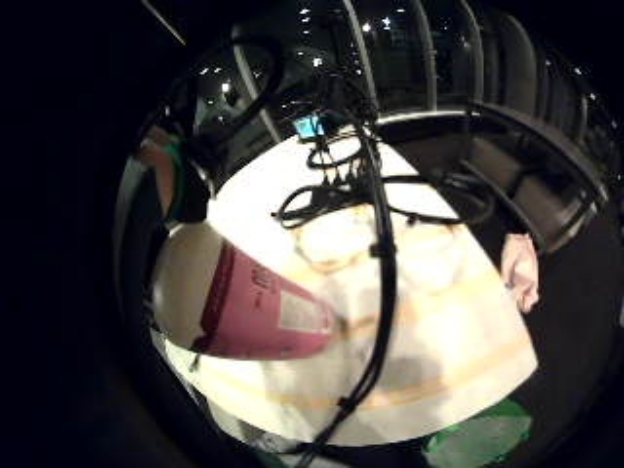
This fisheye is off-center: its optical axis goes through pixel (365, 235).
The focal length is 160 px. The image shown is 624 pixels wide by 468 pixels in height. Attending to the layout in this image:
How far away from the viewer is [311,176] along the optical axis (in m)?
0.292

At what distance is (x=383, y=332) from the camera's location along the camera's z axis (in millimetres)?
101
